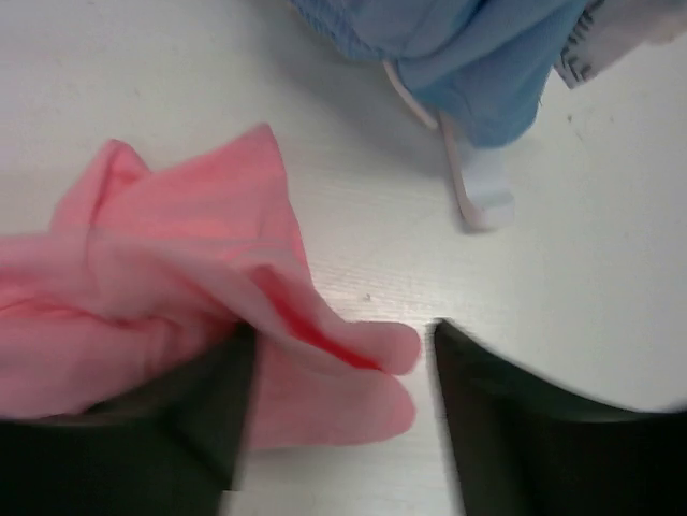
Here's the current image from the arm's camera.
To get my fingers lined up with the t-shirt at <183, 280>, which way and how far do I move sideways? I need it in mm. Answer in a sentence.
Relative to the jaws, the side-to-side position of the t-shirt at <183, 280> is 76 mm to the left.

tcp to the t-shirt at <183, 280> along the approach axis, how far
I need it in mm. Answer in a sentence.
In the pointing direction, the distance still to close between the jaws and the t-shirt at <183, 280> is 50 mm.

